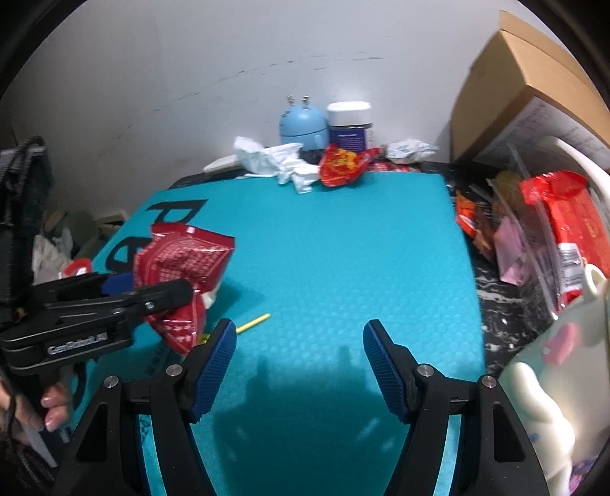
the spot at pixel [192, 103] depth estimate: 38 centimetres
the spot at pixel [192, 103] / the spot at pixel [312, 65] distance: 26 centimetres
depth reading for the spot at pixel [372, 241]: 22 centimetres
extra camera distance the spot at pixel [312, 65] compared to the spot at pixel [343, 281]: 9 centimetres
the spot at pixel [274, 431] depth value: 13 centimetres
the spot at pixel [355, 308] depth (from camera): 18 centimetres
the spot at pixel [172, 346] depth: 15 centimetres
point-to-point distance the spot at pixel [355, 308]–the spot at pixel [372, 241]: 8 centimetres
